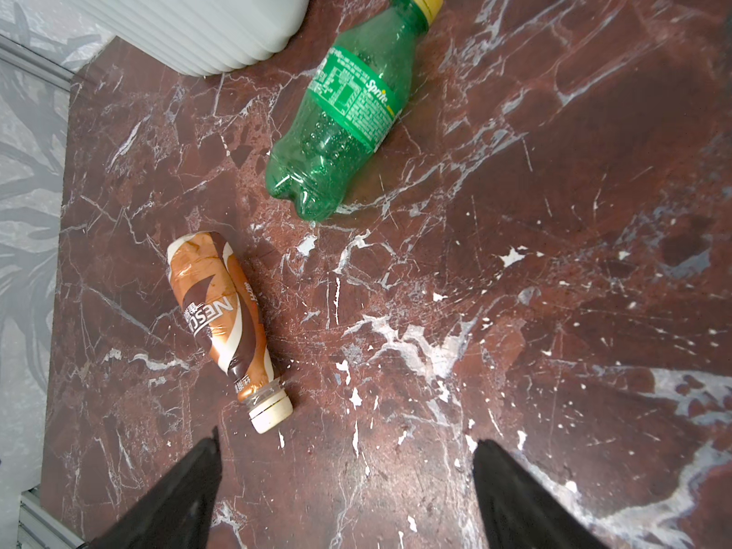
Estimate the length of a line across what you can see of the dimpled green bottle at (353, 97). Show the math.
True size: about 5.7 cm
Edge pixels: (316, 74), (393, 122)
Size in the image = sqrt((393 - 316)^2 + (122 - 74)^2) = 91 px
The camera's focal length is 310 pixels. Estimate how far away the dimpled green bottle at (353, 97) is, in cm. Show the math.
Depth = focal length * true size / size in the image = 310 * 5.7 / 91 = 19.4 cm
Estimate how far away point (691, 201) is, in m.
0.152
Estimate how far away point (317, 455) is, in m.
0.247
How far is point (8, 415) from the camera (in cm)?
53.6
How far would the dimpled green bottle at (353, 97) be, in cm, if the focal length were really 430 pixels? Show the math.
Depth = focal length * true size / size in the image = 430 * 5.7 / 91 = 26.9 cm
